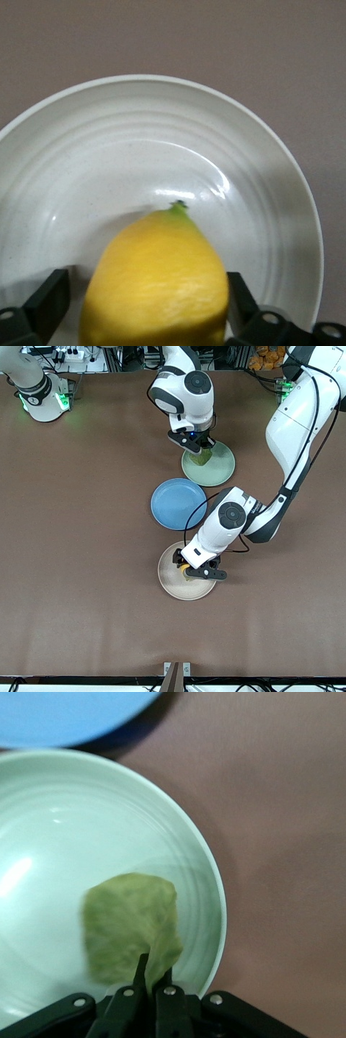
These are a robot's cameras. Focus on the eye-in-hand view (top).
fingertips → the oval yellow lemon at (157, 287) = 2.2in
